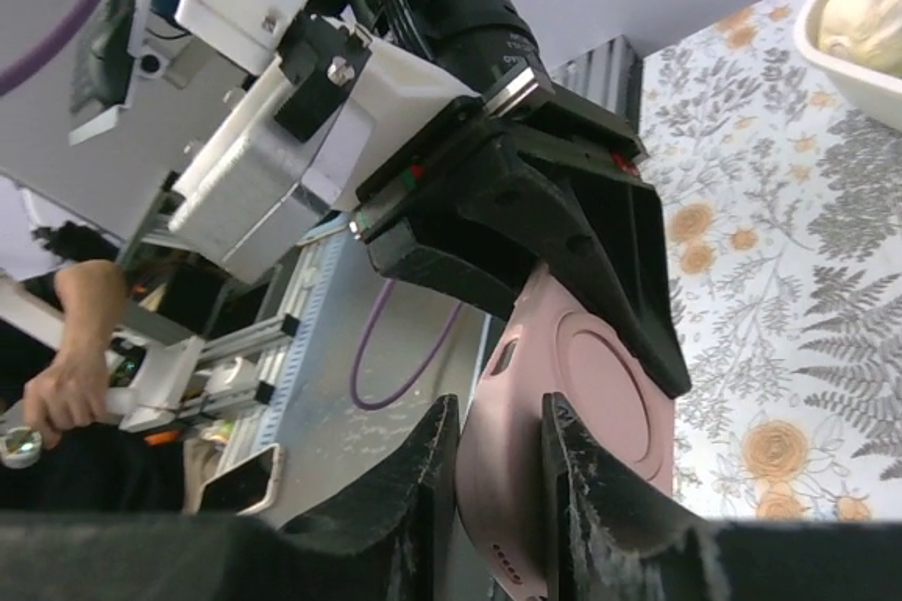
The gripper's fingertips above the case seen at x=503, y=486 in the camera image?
yes
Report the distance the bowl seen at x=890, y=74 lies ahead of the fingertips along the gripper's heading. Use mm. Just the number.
304
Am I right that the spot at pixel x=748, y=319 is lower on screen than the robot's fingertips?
no
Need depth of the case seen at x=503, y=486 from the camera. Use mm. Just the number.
134
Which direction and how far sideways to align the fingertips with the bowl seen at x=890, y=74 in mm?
right: 258
